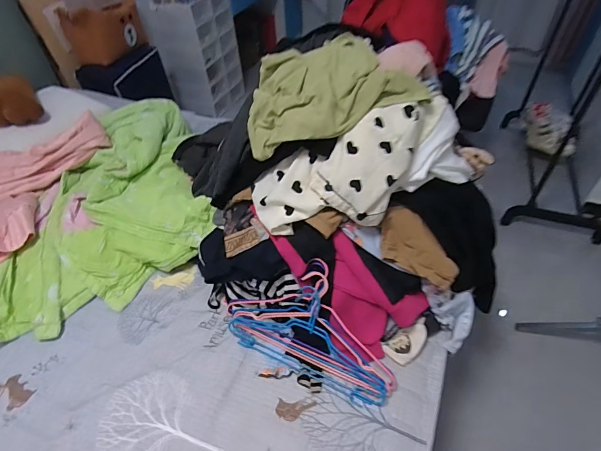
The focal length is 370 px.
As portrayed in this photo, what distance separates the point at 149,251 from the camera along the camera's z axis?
39.92 inches

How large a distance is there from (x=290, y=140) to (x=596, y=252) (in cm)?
176.7

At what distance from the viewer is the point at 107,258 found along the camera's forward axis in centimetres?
98.9

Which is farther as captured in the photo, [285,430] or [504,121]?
[504,121]

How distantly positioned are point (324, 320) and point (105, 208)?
0.700m

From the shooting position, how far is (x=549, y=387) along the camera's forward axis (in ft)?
4.891

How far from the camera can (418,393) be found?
0.797 m

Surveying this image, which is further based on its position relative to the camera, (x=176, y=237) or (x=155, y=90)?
(x=155, y=90)

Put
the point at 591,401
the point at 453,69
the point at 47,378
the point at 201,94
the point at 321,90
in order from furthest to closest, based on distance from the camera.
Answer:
1. the point at 201,94
2. the point at 453,69
3. the point at 591,401
4. the point at 47,378
5. the point at 321,90

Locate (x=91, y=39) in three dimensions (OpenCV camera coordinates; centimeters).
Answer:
(-97.8, -87.2, 173.3)

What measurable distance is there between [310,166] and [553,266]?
160.6cm

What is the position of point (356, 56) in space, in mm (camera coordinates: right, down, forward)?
(108, -324, 702)

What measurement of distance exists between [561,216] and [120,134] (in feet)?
6.493

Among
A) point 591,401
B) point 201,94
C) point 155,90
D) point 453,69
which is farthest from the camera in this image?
point 201,94

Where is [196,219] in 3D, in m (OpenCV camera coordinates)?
(-0.290, -0.016, 1.028)

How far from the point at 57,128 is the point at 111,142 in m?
0.297

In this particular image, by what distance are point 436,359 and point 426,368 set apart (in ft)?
0.184

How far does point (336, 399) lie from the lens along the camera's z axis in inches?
31.16

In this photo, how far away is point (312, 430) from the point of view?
0.754 m

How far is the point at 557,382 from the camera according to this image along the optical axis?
4.804 ft

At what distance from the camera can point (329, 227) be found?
2.481ft

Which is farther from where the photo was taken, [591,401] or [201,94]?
[201,94]

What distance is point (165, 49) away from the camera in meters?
2.213
